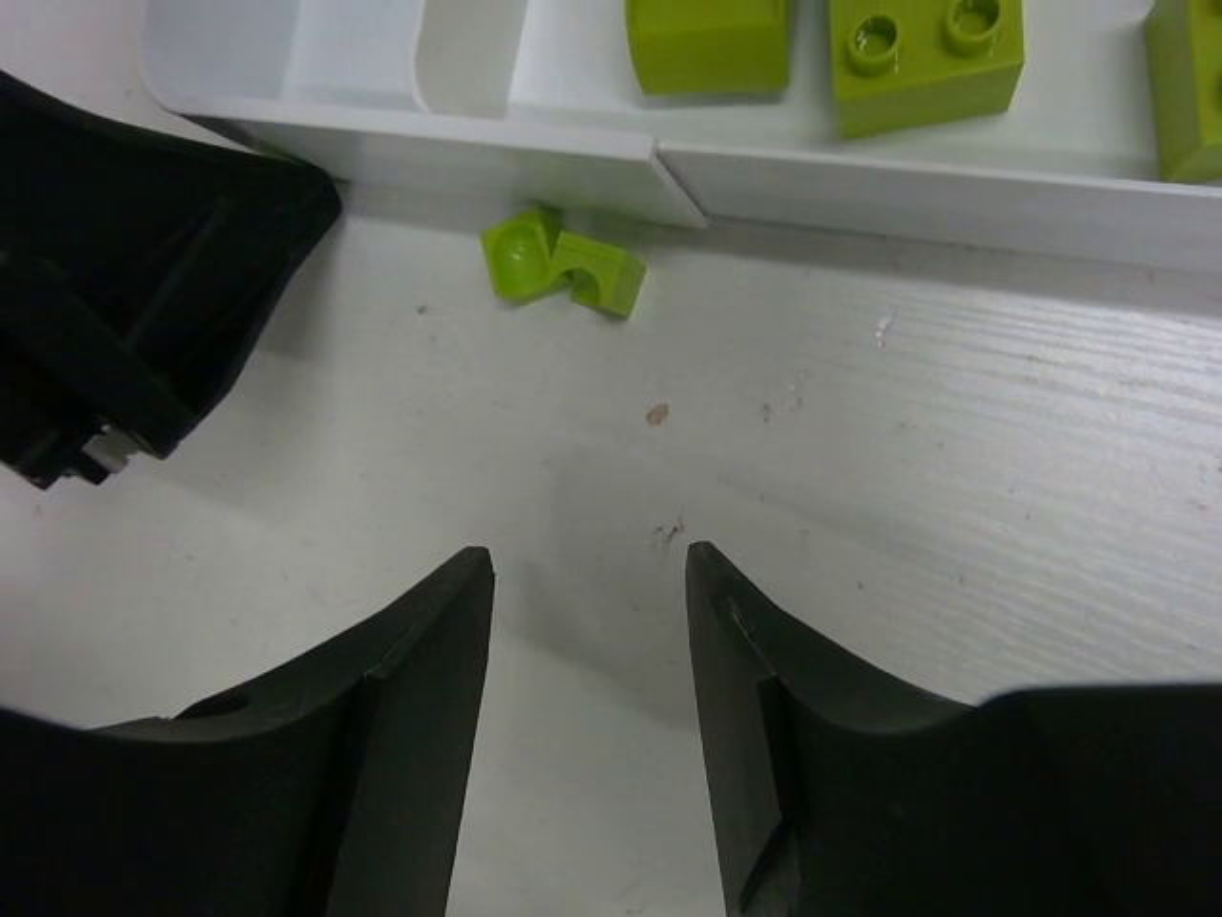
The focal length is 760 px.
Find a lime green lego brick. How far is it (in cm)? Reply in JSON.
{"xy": [913, 62], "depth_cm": 13.1}
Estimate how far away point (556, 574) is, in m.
0.181
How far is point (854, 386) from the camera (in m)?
0.157
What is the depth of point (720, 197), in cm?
15.0
